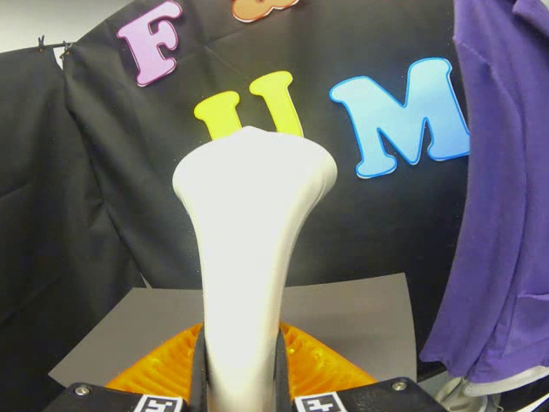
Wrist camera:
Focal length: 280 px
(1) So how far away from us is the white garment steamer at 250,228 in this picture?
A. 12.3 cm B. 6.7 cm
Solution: A
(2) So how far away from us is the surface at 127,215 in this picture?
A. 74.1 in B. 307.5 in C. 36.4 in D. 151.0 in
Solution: C
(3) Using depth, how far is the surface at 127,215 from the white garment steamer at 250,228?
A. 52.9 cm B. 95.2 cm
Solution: B
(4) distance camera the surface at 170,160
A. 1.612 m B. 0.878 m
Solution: B
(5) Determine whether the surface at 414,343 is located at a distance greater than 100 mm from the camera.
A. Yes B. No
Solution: A
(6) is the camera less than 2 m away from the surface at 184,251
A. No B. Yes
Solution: B
